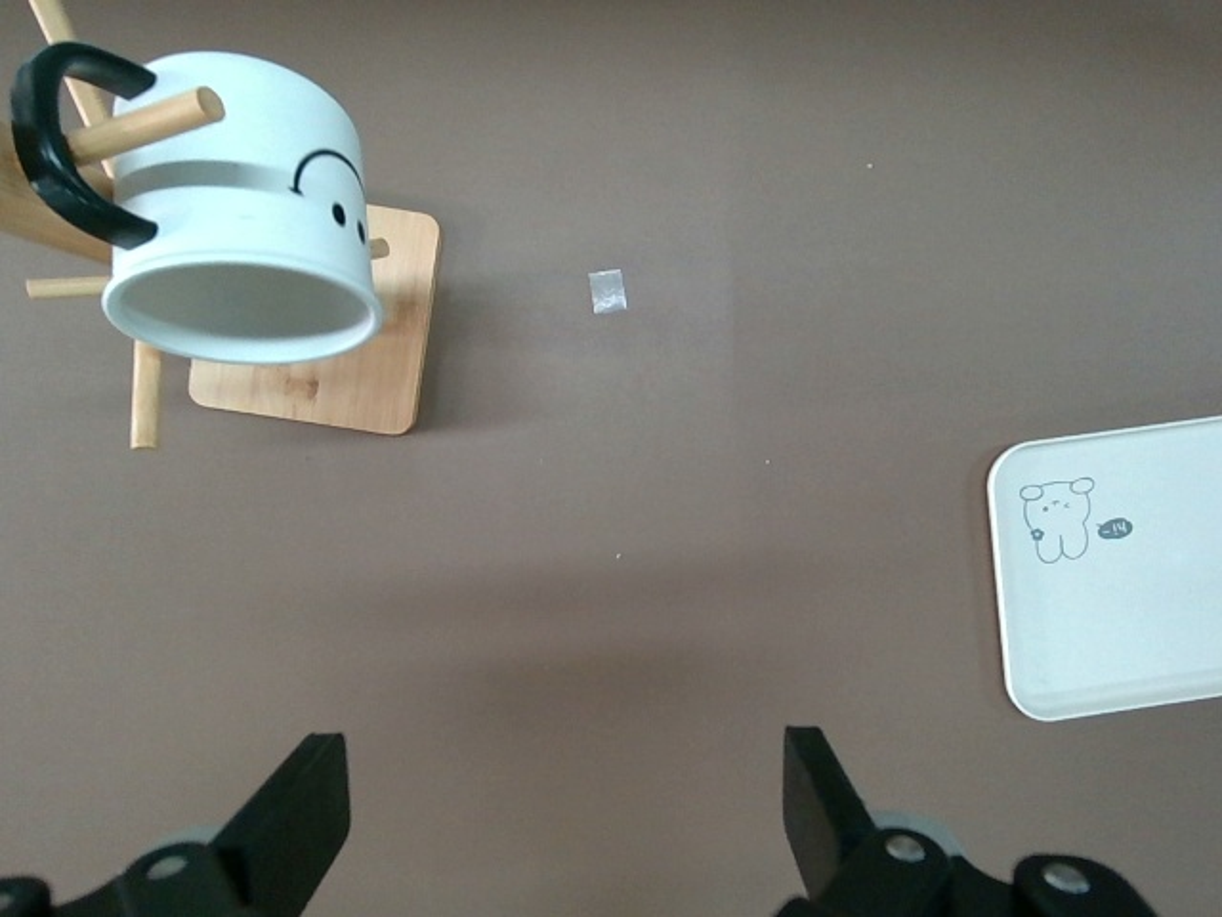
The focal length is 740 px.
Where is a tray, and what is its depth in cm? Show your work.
Location: (1104, 520)
Edges: (1102, 434), (1127, 708)
Size in pixels = √((1127 - 1102)² + (708 - 434)²) = 275 px
Physical size ≈ 21.8 cm
Depth = focal length × physical size / size in pixels = 740 × 21.8 / 275 = 58.7 cm
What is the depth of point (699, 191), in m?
0.55
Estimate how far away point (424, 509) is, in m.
0.55
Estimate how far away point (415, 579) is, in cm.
55.4
